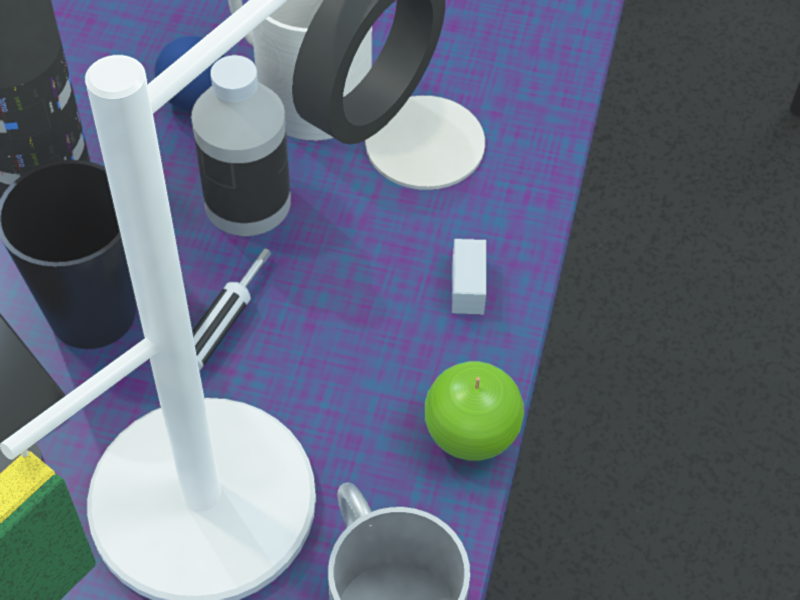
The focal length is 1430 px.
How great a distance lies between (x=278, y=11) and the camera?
1.082m

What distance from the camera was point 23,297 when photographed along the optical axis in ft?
3.290

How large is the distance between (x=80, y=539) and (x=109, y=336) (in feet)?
0.834

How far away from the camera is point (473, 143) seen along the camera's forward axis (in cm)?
108.7

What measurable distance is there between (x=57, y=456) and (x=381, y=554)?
0.226 metres

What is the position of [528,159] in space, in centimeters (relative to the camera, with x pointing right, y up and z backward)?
(9.7, 10.7, -108.4)

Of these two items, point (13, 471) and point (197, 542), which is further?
point (197, 542)

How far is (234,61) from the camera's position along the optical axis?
948 mm

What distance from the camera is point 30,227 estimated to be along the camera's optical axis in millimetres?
943

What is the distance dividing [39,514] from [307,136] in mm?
469

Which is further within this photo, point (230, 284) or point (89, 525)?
point (230, 284)

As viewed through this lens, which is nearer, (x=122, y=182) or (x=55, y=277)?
(x=122, y=182)

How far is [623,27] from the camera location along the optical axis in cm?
237.6

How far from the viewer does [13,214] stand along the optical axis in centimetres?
92.0

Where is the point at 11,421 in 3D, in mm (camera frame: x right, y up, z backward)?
(-255, -80, -937)

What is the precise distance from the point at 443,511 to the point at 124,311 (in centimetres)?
25.3

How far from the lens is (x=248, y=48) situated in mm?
1144

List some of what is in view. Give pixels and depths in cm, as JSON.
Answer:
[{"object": "mug", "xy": [395, 554], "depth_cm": 87.9}, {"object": "cup", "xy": [66, 230], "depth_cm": 96.8}]
